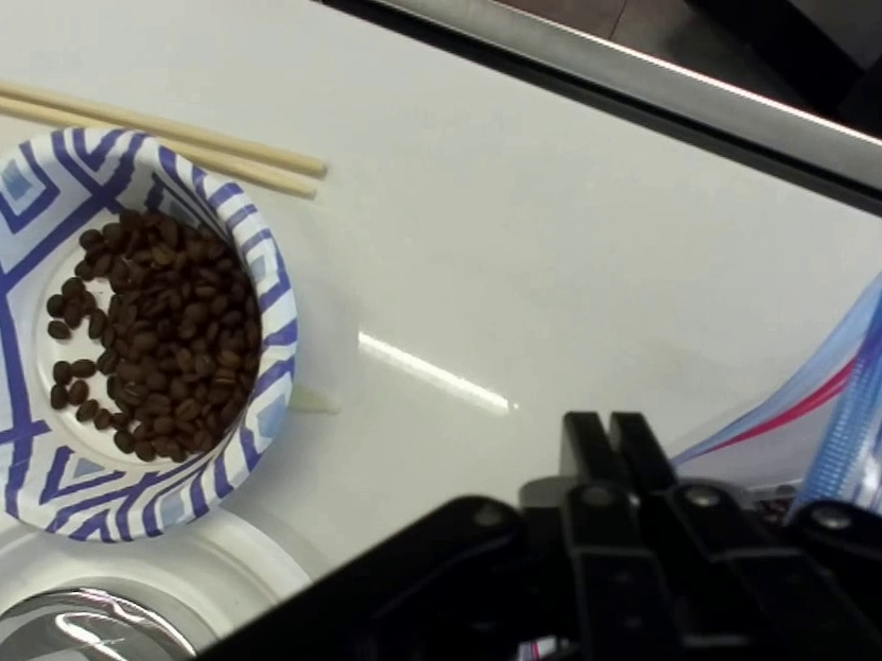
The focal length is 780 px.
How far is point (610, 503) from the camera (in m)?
0.126
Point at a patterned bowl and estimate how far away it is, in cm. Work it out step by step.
Pixel: (46, 465)
Opposite edges: (7, 511), (195, 166)
Size in pixels = √((195 - 7)² + (511 - 166)²) = 393 px
True size ≈ 14.7 cm
Depth = focal length × true size / size in pixels = 780 × 14.7 / 393 = 29.2 cm
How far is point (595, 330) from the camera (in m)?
0.290
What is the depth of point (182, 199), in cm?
29.2
